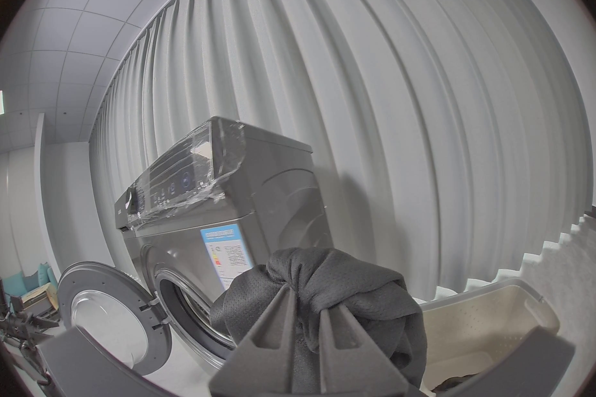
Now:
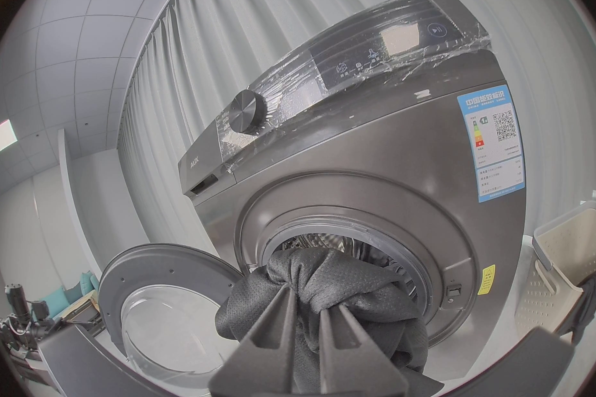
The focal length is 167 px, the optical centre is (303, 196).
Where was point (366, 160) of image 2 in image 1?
[174, 252]
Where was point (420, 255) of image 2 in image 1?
hidden
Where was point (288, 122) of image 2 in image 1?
[144, 218]
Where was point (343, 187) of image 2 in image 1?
[173, 261]
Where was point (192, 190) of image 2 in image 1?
[121, 228]
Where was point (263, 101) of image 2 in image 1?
[138, 198]
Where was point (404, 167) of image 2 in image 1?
[188, 263]
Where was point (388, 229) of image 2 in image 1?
[198, 292]
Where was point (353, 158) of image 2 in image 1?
[169, 248]
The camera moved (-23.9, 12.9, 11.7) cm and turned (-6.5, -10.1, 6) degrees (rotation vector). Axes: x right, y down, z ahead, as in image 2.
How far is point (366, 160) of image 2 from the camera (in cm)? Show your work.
Same point in image 1: (174, 252)
Lens distortion: too large to triangulate
Depth ≈ 17.1 cm
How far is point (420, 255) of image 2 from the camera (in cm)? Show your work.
Same point in image 1: hidden, so can't triangulate
Depth ≈ 18.2 cm
